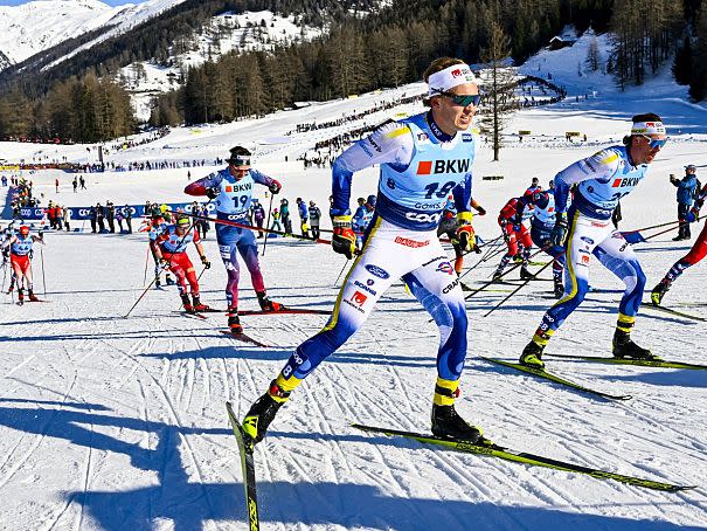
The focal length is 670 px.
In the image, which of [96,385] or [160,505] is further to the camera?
[96,385]

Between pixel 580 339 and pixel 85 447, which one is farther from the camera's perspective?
pixel 580 339

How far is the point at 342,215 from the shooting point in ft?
15.0

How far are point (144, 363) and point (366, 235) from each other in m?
4.41

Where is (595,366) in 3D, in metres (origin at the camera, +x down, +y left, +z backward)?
(1.01, -2.41, -6.58)

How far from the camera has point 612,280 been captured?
12543mm

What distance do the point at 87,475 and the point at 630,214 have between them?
21.7m

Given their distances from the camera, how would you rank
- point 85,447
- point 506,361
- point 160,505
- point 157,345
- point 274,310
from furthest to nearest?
point 274,310
point 157,345
point 506,361
point 85,447
point 160,505

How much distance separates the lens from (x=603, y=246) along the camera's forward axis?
6.57m

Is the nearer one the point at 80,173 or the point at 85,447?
the point at 85,447

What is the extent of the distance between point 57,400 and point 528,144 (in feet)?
181

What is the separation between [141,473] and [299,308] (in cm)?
769

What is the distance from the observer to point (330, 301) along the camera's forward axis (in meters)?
12.9

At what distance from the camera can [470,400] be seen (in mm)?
5711

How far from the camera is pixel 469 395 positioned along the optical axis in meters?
5.85

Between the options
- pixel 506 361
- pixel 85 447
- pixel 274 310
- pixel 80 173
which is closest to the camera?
pixel 85 447

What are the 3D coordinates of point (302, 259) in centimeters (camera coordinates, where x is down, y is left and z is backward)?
(-20, 157, -2078)

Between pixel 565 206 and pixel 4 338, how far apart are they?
27.7ft

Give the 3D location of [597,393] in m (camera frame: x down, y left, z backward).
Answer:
(1.08, -2.06, -5.58)

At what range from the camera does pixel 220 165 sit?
6016 cm

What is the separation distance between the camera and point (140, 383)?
702 centimetres

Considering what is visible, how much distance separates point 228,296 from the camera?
973 cm

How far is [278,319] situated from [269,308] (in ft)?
1.59
